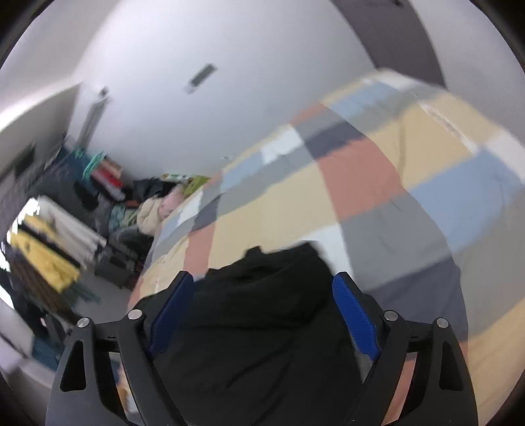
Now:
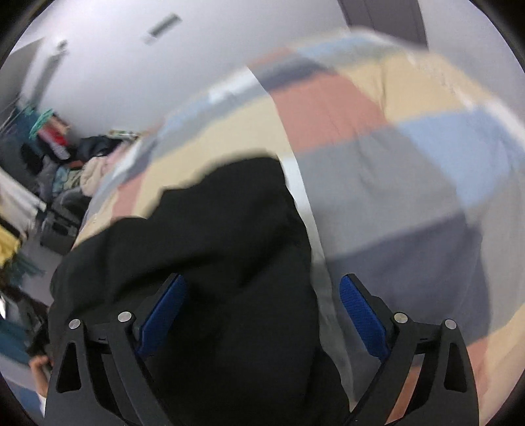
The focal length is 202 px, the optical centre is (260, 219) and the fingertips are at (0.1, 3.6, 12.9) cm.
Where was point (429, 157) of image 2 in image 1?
[430, 215]
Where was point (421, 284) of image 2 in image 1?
[414, 306]
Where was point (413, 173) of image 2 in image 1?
[417, 231]
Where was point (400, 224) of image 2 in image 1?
[404, 269]
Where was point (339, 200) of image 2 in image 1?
[367, 255]
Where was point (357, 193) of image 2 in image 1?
[379, 250]
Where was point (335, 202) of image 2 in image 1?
[365, 258]
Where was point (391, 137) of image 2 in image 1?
[405, 201]
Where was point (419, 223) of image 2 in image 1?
[417, 267]
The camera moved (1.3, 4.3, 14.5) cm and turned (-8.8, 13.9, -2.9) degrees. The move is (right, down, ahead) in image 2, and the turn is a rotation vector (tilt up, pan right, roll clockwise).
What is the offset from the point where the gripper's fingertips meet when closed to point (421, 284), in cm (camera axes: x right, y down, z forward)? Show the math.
Match in image 1: (414, 306)
Lens distortion: too large to triangulate
Estimated depth ≈ 14.0 cm
Right of the camera ≈ 15.5 cm
Down from the camera ≈ 6.2 cm
Offset = (right, down, depth) - fingertips = (15.5, 6.2, 14.0) - (0.1, 3.6, 12.9) = (15.4, 2.6, 1.1) cm
Between the fingers? no
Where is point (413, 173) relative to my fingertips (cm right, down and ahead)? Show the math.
Match in image 1: (417, 231)
Lens distortion: too large to triangulate
Estimated depth ≈ 19.4 cm
Right of the camera ≈ 19.1 cm
Down from the camera ≈ -5.7 cm
Offset = (right, down, depth) - fingertips = (19.1, -5.7, 19.4) - (0.1, 3.6, 12.9) = (19.0, -9.3, 6.5) cm
Between the fingers? no
